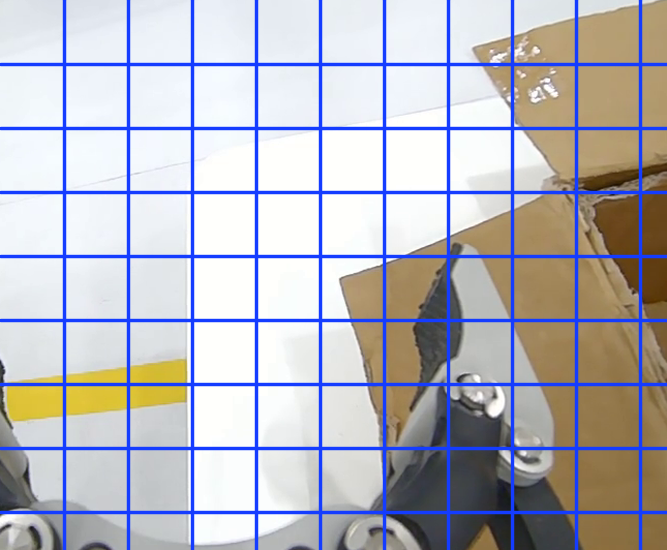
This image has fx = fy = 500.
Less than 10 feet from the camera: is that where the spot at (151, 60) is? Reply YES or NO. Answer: YES.
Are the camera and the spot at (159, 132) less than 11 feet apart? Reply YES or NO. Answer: YES.
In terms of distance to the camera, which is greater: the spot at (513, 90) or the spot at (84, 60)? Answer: The spot at (84, 60).
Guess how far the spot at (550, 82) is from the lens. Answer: 1.0 feet.
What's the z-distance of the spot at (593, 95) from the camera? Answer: 1.0 feet.
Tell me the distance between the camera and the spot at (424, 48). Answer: 5.2 feet.
